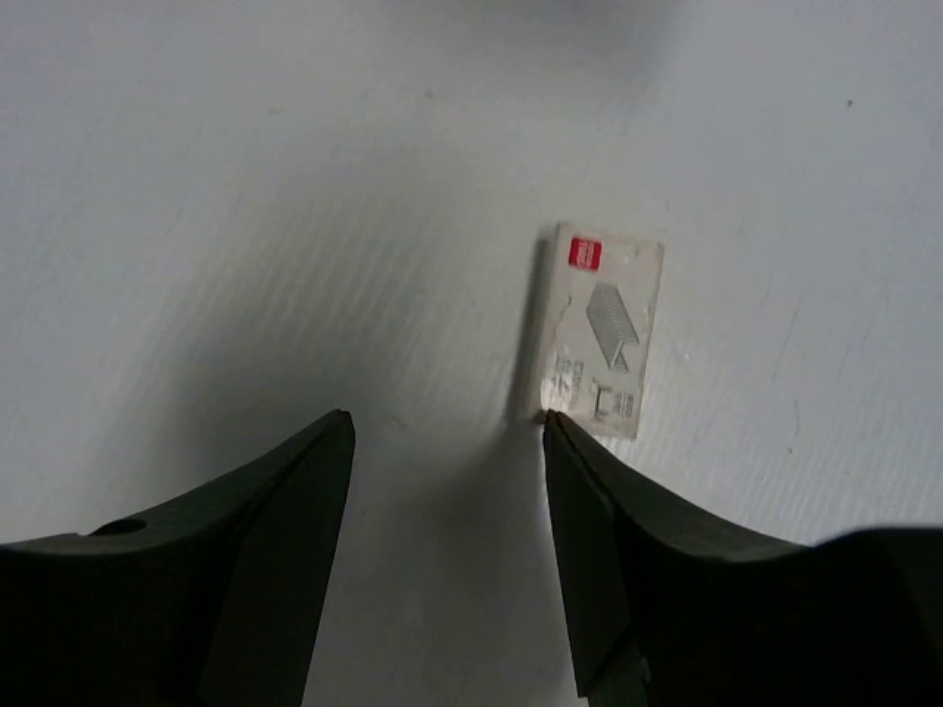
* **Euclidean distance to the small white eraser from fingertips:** 1.9 inches
